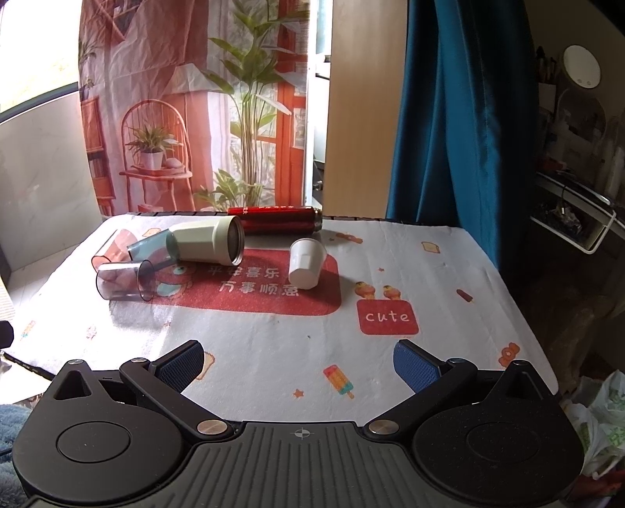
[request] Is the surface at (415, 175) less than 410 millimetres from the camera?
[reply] No.
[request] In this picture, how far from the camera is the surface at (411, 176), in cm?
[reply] 68.5 centimetres.
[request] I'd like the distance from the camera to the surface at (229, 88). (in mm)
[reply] 868 millimetres.
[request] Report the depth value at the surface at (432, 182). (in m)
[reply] 0.645 metres.
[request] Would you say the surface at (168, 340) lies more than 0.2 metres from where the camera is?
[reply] Yes.
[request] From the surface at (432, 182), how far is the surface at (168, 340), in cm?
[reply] 65.8 centimetres.
